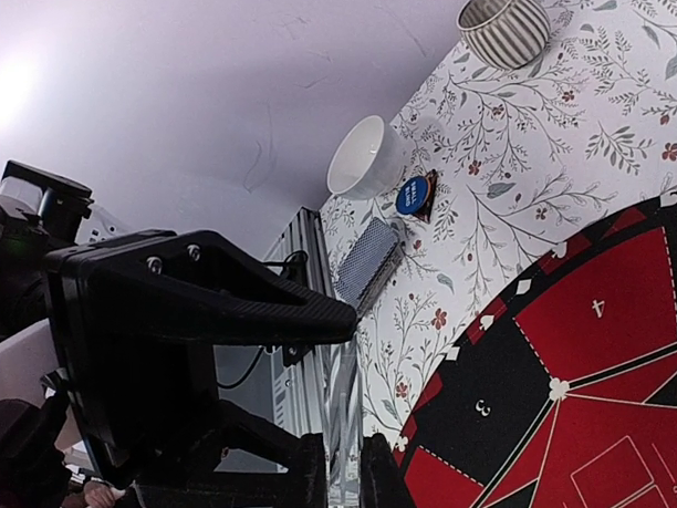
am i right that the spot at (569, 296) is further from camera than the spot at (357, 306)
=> no
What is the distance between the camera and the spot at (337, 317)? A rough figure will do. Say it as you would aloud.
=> eleven centimetres
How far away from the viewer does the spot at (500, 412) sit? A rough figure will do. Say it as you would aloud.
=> twenty-five centimetres
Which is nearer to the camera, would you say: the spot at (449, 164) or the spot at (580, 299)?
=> the spot at (580, 299)
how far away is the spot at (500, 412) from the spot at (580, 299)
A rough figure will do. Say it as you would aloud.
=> ten centimetres
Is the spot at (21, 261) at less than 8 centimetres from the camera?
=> no
